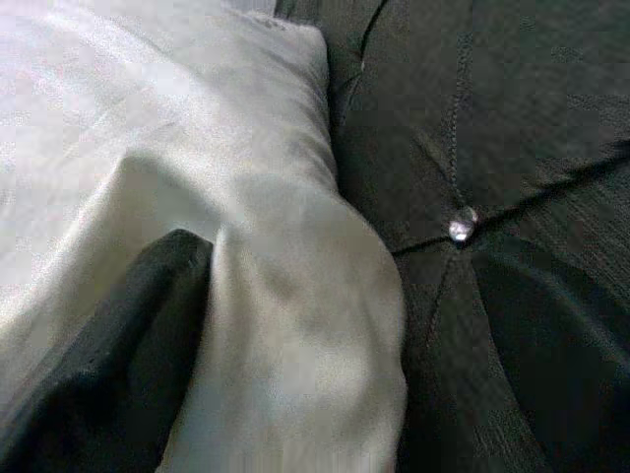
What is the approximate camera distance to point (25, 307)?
3.04 inches

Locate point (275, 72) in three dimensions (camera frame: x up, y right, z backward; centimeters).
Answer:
(10.5, -2.6, -26.3)

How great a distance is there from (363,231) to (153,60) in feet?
0.399

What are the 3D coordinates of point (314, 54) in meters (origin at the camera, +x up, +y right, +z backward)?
(0.166, 0.000, -0.376)

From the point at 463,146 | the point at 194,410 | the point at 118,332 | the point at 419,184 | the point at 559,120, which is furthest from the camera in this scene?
the point at 419,184

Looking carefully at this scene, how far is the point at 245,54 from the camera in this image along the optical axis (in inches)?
9.97

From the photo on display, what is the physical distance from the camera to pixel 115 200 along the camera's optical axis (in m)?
0.095

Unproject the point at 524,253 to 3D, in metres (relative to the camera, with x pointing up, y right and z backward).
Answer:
(-0.004, 0.044, -0.085)

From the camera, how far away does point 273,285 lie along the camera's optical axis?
3.86 inches

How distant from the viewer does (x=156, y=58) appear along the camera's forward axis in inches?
6.92

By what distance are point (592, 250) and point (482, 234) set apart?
5.4 centimetres

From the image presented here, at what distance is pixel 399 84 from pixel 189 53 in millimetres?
145

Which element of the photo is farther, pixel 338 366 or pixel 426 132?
pixel 426 132

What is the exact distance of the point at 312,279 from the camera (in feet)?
0.345

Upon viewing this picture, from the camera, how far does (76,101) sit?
0.138 meters

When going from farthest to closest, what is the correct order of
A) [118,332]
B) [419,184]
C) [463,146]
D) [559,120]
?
[419,184], [463,146], [559,120], [118,332]

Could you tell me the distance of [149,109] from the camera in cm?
14.7

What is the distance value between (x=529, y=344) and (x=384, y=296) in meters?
0.050

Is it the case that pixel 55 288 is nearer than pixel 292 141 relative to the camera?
Yes

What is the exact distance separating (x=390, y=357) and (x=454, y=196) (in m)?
0.118

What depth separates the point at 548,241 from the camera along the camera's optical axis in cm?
14.6

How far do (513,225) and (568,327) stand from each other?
0.350ft

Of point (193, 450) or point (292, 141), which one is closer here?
point (193, 450)
